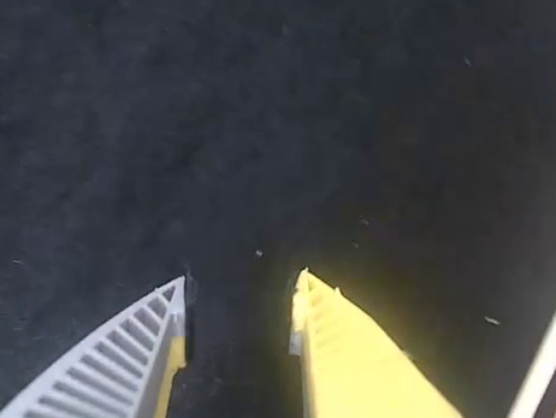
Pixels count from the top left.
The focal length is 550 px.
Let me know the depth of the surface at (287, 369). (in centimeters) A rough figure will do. 16 centimeters
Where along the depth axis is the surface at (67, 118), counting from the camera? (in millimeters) 155 millimeters
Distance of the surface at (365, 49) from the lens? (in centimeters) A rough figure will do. 17 centimeters
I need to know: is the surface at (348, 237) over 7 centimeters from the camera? Yes
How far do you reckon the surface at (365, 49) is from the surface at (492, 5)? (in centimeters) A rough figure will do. 4 centimeters
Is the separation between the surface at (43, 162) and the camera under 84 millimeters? No
